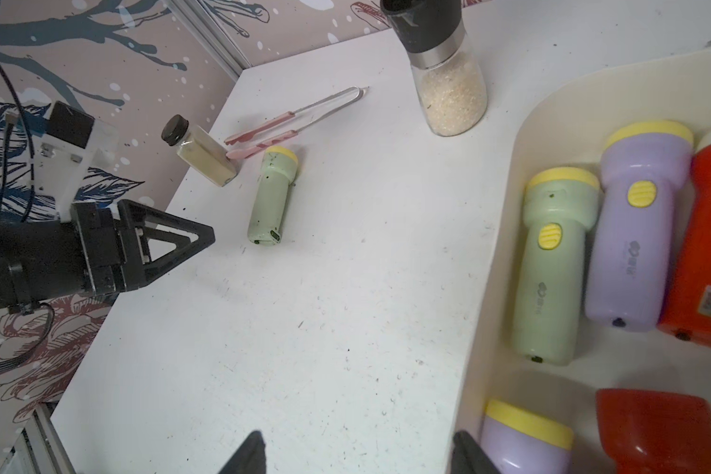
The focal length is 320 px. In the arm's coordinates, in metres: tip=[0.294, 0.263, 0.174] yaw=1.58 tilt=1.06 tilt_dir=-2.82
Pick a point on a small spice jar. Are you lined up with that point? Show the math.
Small spice jar: pixel (422, 10)
Spot straight below the gripper: (470, 456)
Error right in the picture ≈ 0.034 m (measured parallel to the ground, though from here the point appears left of the landing spot)
Error up in the picture ≈ 0.264 m
Picture right, in the arm's axes = (cos(yaw), sin(yaw)) = (cos(1.58), sin(1.58)) = (-0.009, 1.000)
Picture up, in the arm's axes = (-sin(yaw), cos(yaw)) = (-1.000, -0.009)
Move = error right × picture right + error up × picture up = 0.034 × (-0.009, 1.000) + 0.264 × (-1.000, -0.009) = (-0.264, 0.032) m
New position = tip + move = (0.294, 0.263) + (-0.264, 0.032) = (0.030, 0.295) m
Length of the move = √((-0.264)² + 0.032²) = 0.266 m
Lined up (within 0.02 m)? 0.266 ≥ 0.02, so no
